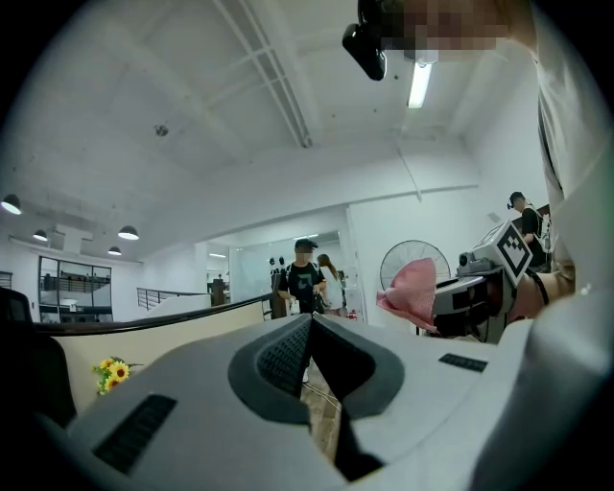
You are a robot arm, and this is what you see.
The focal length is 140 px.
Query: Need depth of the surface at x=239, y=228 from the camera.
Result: Roughly 257 cm.
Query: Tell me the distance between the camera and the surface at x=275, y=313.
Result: Roughly 203 cm.
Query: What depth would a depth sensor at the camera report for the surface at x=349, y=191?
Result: Roughly 203 cm.
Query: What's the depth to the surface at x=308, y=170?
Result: Roughly 229 cm.
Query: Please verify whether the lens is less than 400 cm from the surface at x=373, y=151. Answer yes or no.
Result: Yes.
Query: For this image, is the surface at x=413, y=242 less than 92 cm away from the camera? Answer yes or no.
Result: No.
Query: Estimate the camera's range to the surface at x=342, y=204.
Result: Roughly 207 cm.
